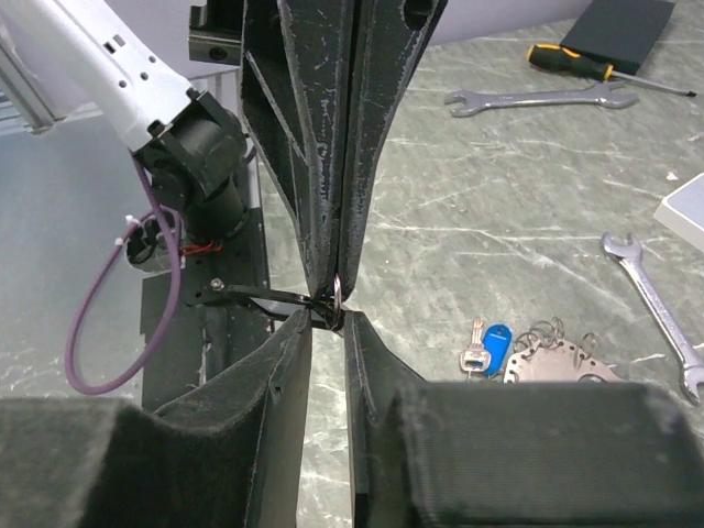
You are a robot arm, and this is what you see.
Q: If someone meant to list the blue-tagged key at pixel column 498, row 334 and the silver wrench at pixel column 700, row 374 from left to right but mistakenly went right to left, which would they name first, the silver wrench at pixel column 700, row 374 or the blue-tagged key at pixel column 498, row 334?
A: the silver wrench
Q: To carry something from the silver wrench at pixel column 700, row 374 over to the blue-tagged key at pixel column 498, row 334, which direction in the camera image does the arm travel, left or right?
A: left
